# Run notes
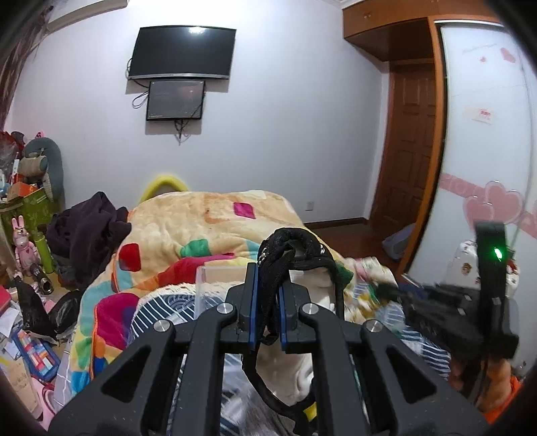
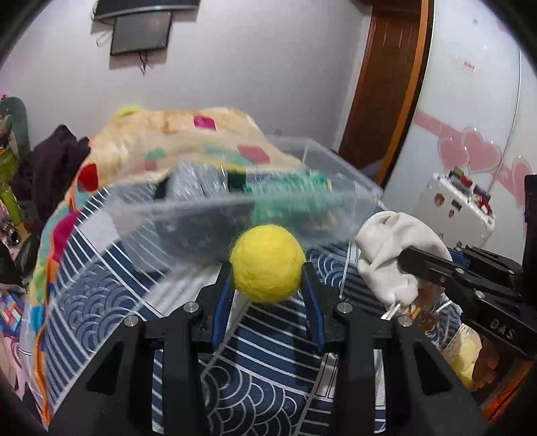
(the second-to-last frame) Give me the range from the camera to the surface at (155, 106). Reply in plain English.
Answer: Maybe 1065 mm.
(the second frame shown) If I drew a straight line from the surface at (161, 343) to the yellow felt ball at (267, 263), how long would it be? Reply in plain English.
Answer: roughly 68 mm
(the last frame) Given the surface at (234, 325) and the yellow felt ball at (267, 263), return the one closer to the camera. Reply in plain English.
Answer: It's the yellow felt ball at (267, 263).
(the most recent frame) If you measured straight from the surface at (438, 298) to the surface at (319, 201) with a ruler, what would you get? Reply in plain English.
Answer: About 126 mm, straight-line.
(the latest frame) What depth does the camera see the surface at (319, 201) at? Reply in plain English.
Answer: I'd estimate 174 mm.
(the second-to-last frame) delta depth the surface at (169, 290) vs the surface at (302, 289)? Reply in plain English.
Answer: Depth difference is 222 mm.
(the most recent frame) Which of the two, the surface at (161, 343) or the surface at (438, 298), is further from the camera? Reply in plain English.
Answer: That's the surface at (438, 298).
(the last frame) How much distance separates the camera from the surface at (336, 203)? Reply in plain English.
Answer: Somewhere near 185 mm.
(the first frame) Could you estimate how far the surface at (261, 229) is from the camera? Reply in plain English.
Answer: The surface at (261, 229) sits about 705 mm away.
